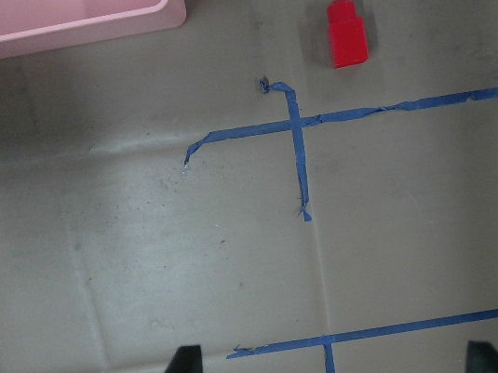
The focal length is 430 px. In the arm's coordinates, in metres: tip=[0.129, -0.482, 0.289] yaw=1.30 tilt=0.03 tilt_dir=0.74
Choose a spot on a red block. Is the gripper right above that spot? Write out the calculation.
Red block: pixel (346, 25)
Going straight down, the gripper lands at: (304, 215)
Error right in the picture ≈ 0.040 m
Error up in the picture ≈ 0.181 m
Picture right, in the arm's axes = (cos(yaw), sin(yaw)) = (cos(1.30), sin(1.30)) = (0.267, 0.964)
Picture up, in the arm's axes = (-sin(yaw), cos(yaw)) = (-0.964, 0.267)
Move = error right × picture right + error up × picture up = 0.040 × (0.267, 0.964) + 0.181 × (-0.964, 0.267) = (-0.164, 0.087) m
New position = tip + move = (0.129, -0.482) + (-0.164, 0.087) = (-0.035, -0.395) m
Length of the move = √((-0.164)² + 0.087²) = 0.186 m
Lined up (within 0.02 m)? 0.186 ≥ 0.02, so no
